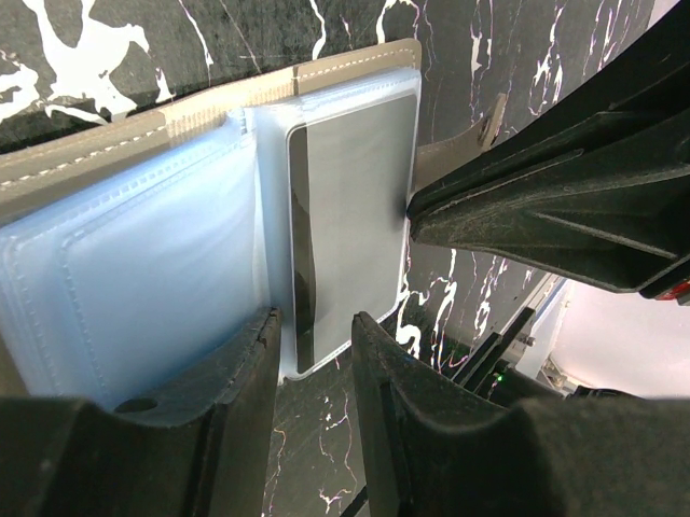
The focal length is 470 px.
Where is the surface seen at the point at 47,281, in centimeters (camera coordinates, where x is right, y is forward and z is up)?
(-5.0, 7.6, -0.4)

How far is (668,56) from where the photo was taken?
0.124 meters

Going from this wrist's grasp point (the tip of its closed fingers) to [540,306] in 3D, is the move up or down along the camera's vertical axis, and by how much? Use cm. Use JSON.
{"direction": "down", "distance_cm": 3.4}

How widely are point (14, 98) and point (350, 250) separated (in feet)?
0.323

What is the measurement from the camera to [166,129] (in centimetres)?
9.7

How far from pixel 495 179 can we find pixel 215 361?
0.336 ft

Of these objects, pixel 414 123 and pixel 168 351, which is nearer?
pixel 168 351

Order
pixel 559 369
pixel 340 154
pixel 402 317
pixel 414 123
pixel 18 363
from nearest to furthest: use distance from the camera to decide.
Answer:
1. pixel 18 363
2. pixel 340 154
3. pixel 414 123
4. pixel 402 317
5. pixel 559 369

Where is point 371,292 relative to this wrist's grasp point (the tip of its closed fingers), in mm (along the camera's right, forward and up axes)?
(20, 24, 7)

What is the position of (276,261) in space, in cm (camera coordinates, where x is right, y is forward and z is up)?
(-1.9, 13.0, -0.1)

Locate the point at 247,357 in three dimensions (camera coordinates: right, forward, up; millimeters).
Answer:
(-21, 100, -21)

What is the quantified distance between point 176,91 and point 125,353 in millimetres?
57

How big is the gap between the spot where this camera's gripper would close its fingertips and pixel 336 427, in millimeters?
101

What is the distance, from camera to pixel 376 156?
14.2 cm

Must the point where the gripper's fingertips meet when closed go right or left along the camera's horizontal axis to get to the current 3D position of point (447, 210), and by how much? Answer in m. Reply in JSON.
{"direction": "right", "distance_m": 0.044}

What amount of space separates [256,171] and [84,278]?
0.159 feet

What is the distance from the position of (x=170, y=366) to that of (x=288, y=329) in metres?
0.046

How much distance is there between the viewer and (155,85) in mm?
95

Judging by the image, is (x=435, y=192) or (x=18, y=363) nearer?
(x=18, y=363)

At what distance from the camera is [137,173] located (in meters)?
0.088

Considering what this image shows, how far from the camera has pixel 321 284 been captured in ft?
0.478

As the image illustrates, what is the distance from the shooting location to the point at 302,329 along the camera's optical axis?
0.484 ft

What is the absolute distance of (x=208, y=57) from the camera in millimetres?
102

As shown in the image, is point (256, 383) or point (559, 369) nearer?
point (256, 383)

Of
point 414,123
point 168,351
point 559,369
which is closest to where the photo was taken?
point 168,351

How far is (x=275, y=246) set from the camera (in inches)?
5.01

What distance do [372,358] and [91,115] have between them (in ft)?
0.245
